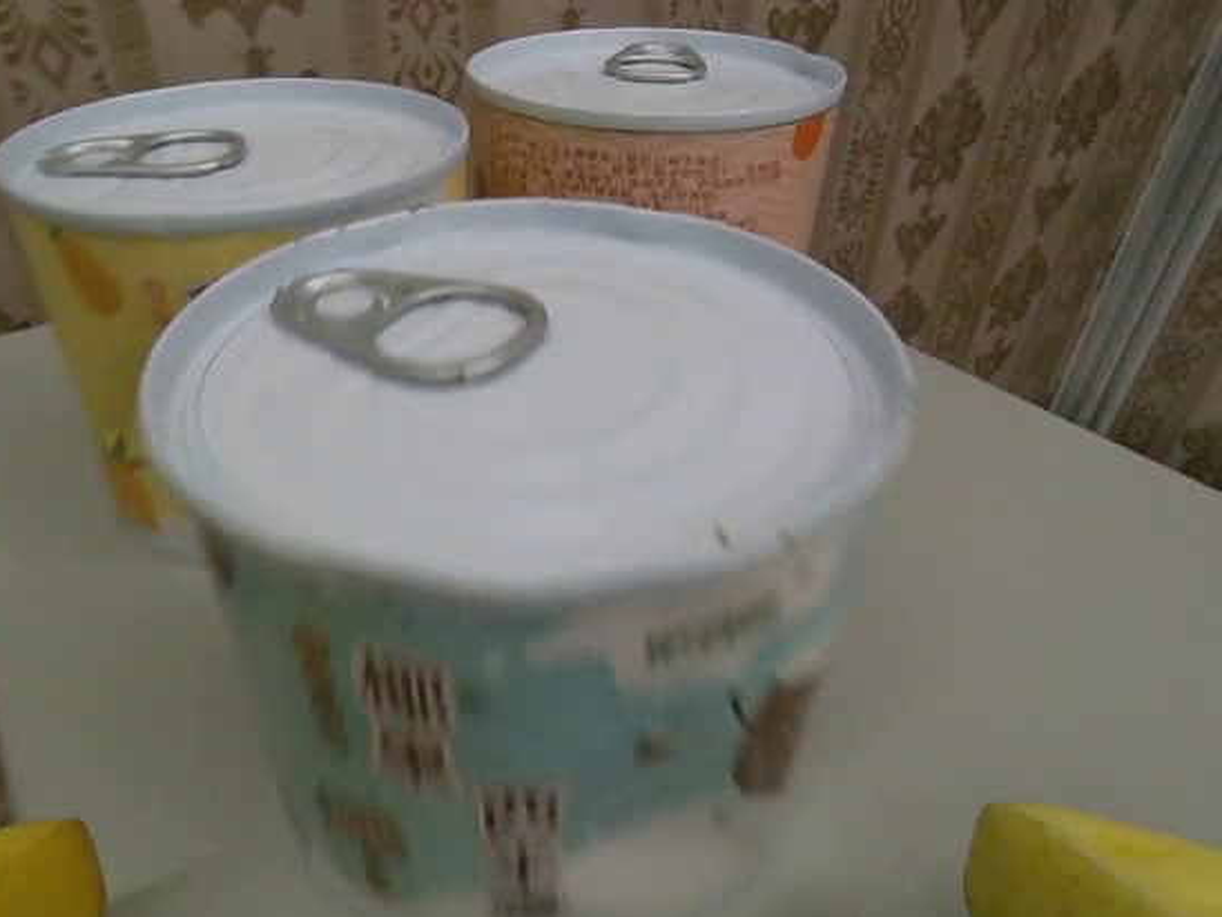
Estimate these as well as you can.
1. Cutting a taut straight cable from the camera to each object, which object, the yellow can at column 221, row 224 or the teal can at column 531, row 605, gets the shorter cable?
The teal can
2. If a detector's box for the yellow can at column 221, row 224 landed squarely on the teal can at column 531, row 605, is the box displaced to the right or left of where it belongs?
Right
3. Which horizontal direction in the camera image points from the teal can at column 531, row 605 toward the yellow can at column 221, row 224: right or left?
Left
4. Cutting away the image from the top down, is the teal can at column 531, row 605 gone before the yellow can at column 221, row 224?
No
